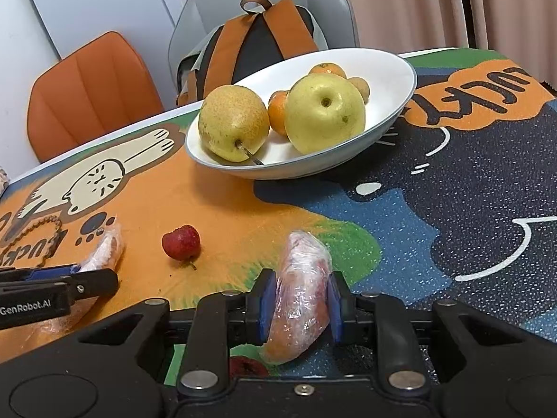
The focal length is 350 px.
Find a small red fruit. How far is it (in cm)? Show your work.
Location: (181, 244)
Edge pixels: (175, 229), (189, 260)
Apparent span = √((189 − 175)² + (260 − 229)²) = 34 px
True span ≈ 2.3 cm
Distance from the camera = focal length × true span / apparent span = 350 × 2.3 / 34 = 23.7 cm
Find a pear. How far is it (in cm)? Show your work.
Location: (234, 122)
Edge pixels: (215, 154), (251, 90)
Apparent span = √((251 − 215)² + (154 − 90)²) = 73 px
True span ≈ 5.8 cm
Distance from the camera = focal length × true span / apparent span = 350 × 5.8 / 73 = 27.8 cm
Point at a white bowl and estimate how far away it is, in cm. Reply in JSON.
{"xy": [392, 79], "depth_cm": 29.1}
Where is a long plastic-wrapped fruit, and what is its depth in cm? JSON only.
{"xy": [300, 317], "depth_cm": 13.0}
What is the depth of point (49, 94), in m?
0.905
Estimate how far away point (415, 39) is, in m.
1.363
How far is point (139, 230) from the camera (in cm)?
28.2
